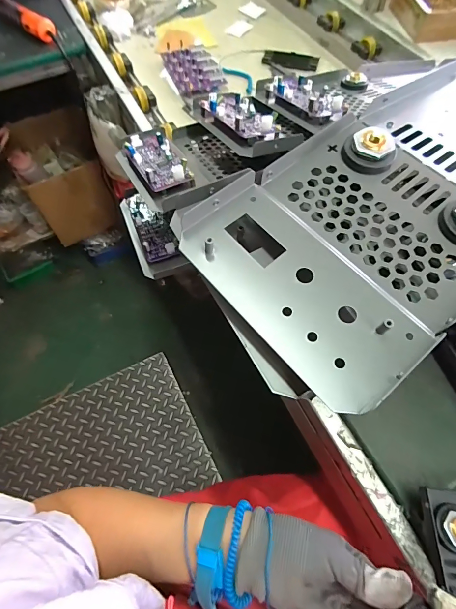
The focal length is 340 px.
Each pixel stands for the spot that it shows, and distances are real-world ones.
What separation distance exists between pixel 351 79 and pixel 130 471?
0.57 metres

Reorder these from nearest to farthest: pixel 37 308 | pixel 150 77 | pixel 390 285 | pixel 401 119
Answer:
pixel 390 285 < pixel 401 119 < pixel 150 77 < pixel 37 308

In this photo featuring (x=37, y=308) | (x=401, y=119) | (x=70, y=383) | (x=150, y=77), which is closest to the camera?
(x=401, y=119)

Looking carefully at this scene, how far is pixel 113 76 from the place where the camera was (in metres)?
0.68

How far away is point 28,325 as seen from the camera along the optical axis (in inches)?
50.00

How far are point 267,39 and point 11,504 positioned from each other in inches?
43.58

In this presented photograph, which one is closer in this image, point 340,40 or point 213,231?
point 213,231

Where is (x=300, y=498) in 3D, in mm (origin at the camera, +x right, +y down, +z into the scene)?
(100, 268, 466)

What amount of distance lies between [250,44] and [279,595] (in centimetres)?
110.5

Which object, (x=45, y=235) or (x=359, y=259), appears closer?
(x=359, y=259)

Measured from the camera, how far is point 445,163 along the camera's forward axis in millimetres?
255

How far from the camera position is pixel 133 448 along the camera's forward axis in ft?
0.78

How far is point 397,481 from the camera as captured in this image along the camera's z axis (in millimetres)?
348

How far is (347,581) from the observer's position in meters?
0.25

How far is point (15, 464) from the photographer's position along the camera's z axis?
103.6 cm

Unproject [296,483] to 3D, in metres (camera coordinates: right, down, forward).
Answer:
(0.100, 0.263, 0.495)

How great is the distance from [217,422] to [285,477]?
1.878 feet

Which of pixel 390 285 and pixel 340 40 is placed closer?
pixel 390 285

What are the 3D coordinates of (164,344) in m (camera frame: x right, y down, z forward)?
(-0.231, 0.144, 1.222)

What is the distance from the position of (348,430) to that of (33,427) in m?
1.07

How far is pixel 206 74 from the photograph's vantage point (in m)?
0.79

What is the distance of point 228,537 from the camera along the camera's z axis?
0.28 m

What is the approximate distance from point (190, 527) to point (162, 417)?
32.91 inches
